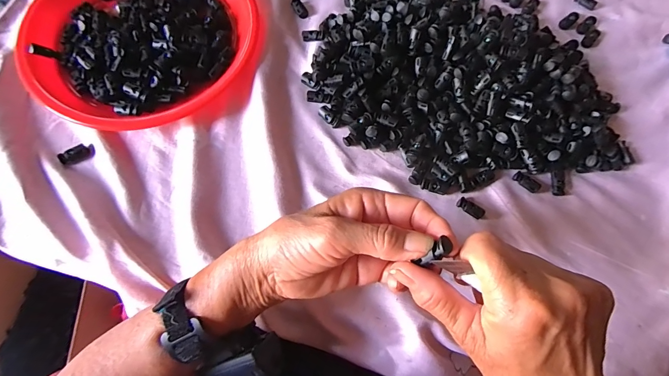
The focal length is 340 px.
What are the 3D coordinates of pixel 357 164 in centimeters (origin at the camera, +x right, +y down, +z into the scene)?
(2.5, -2.5, 36.8)

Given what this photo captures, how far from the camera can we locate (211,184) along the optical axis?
351 mm

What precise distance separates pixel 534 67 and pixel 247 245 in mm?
352

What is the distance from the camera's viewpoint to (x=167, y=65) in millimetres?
373

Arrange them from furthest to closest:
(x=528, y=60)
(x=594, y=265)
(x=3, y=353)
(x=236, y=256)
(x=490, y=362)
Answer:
(x=3, y=353) > (x=528, y=60) > (x=594, y=265) > (x=236, y=256) > (x=490, y=362)

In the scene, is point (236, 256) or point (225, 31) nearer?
point (236, 256)

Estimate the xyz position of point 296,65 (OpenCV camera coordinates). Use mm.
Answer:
(-45, -145, 406)

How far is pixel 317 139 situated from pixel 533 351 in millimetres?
271

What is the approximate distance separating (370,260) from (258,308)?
91 mm

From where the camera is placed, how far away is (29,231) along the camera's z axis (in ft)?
1.10

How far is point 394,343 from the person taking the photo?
1.039 ft

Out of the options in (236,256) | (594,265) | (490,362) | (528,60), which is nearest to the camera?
(490,362)

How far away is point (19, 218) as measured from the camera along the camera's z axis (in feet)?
1.10

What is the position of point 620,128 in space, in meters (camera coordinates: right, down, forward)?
(0.323, -0.067, 0.386)

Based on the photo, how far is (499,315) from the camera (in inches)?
7.26

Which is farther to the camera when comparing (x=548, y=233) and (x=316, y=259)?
(x=548, y=233)

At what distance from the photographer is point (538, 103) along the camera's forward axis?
0.37 m

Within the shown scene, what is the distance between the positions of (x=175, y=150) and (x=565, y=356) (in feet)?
1.22

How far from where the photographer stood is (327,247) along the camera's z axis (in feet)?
0.69

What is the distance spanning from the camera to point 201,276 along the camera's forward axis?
256 millimetres

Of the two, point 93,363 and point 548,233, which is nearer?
point 93,363

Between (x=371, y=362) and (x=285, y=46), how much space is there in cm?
35.8

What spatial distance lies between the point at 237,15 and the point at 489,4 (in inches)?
12.63
